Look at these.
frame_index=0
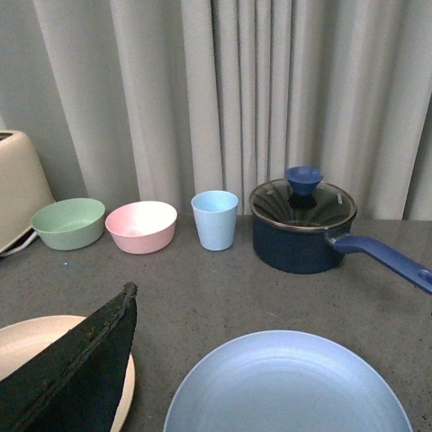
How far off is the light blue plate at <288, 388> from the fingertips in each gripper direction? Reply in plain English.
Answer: About 1.2 in to the right, 10.7 in down and 6.3 in forward.
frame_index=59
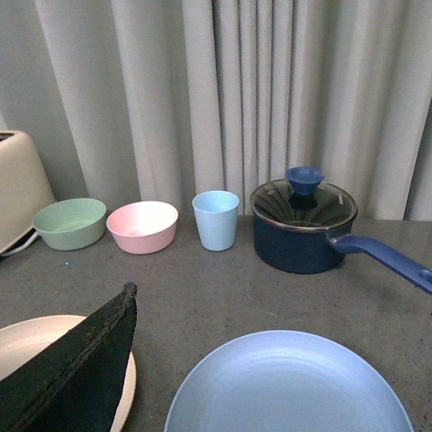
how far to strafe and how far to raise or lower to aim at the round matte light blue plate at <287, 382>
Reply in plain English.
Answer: Go 1.1 in to the right and 10.7 in down.
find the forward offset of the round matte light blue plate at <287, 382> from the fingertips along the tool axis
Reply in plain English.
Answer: 6.6 in in the pointing direction.
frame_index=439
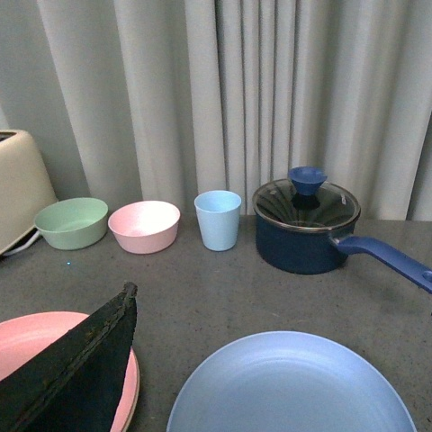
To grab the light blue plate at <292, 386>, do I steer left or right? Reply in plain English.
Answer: Right for the light blue plate at <292, 386>.
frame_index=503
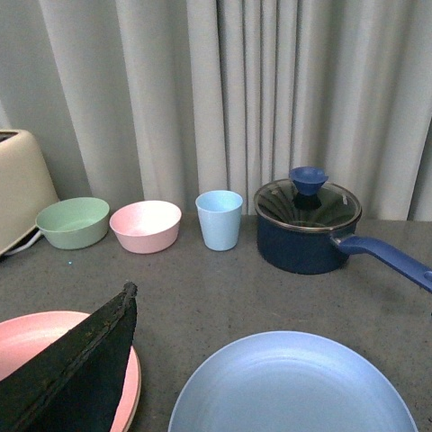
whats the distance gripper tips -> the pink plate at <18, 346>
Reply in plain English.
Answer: Close to 17.1 in.
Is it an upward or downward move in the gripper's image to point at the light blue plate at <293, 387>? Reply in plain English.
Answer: Down from the camera's view.
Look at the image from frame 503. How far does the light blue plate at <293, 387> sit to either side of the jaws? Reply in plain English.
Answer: For the light blue plate at <293, 387>: 1.4 in to the right.
